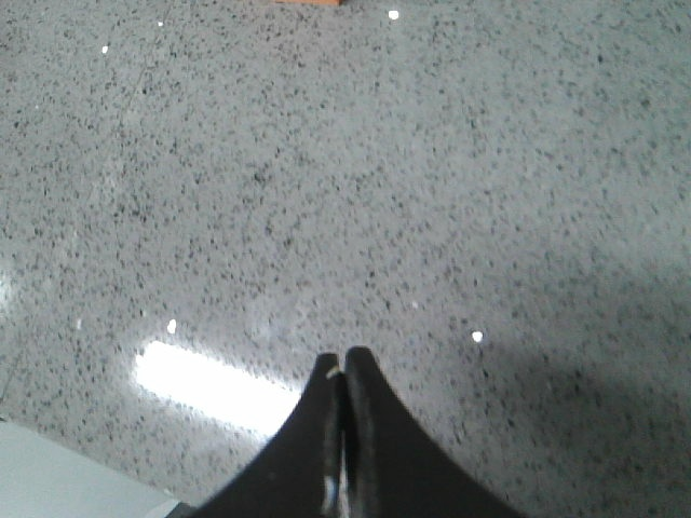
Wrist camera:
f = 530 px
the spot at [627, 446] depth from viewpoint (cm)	19
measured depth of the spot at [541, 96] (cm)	23
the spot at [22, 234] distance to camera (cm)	27
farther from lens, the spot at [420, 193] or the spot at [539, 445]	spot at [420, 193]
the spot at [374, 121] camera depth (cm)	25
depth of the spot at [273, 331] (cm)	23
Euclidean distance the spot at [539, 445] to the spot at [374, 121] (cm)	15
